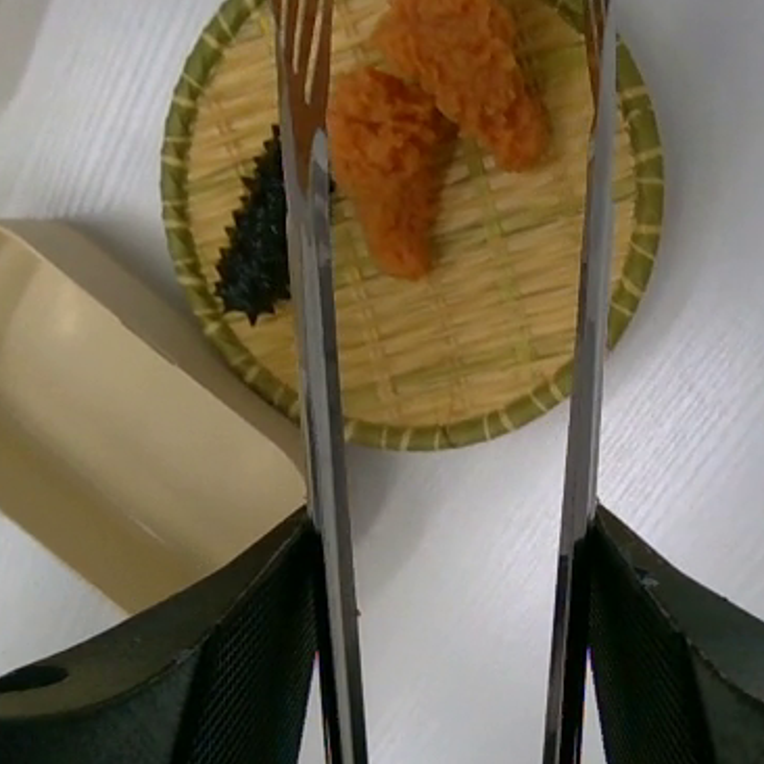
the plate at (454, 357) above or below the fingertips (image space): above
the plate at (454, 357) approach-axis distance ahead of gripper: 12.7cm
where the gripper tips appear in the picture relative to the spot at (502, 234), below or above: below
